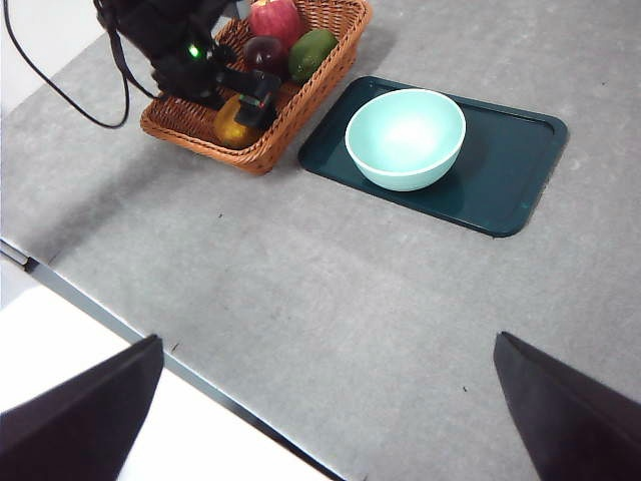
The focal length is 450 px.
For the fingertips to be even with the mint-green bowl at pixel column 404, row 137, the arm must advance 41 cm.
The lateral offset of the mint-green bowl from the gripper fingertips is 8 cm to the right.
